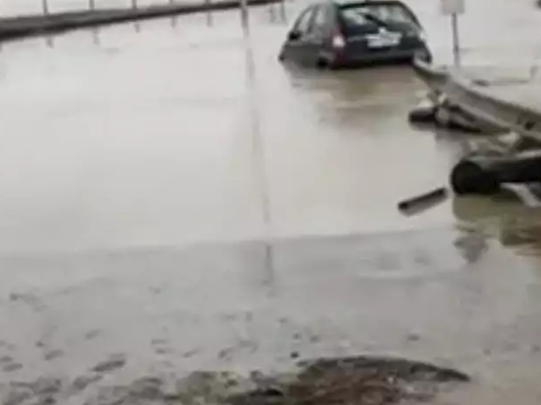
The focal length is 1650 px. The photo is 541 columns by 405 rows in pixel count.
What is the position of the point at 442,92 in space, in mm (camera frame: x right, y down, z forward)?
(1714, -1099, 16400)

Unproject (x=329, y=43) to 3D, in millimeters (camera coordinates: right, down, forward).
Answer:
(961, -2595, 26803)

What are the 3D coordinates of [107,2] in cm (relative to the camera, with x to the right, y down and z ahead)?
(-654, -807, 6650)

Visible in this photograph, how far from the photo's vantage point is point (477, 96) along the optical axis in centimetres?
1372

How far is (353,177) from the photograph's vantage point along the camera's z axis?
44.9ft

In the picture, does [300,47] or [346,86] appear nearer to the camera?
[346,86]

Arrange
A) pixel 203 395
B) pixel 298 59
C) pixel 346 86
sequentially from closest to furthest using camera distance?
pixel 203 395 < pixel 346 86 < pixel 298 59

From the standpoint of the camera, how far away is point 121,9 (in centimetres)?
6043

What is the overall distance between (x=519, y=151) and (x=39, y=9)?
5276 centimetres

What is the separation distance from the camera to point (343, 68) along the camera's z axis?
2655 centimetres

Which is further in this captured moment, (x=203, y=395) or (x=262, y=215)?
(x=262, y=215)

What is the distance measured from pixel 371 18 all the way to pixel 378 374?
20.2 m

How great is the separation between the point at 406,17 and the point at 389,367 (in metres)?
20.4

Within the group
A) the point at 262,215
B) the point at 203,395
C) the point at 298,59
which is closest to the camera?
the point at 203,395

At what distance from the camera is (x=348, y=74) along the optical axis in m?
25.8

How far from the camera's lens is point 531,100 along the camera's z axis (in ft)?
47.6

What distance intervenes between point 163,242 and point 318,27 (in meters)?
17.0

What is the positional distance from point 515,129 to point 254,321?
167 inches

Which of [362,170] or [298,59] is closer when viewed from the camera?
[362,170]

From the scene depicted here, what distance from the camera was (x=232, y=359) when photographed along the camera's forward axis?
754 centimetres

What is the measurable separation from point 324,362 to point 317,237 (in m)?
3.53

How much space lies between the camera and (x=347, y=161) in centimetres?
1488

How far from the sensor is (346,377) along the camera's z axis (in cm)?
705
